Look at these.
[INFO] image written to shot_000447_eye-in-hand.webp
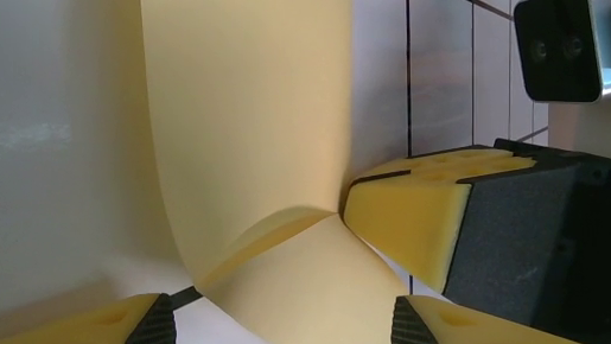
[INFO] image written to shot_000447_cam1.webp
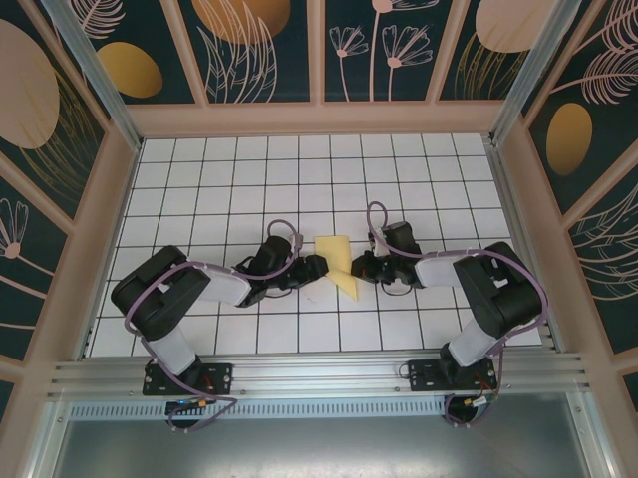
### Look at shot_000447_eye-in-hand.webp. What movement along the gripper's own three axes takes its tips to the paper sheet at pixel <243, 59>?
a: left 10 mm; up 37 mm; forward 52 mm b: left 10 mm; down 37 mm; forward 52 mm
a

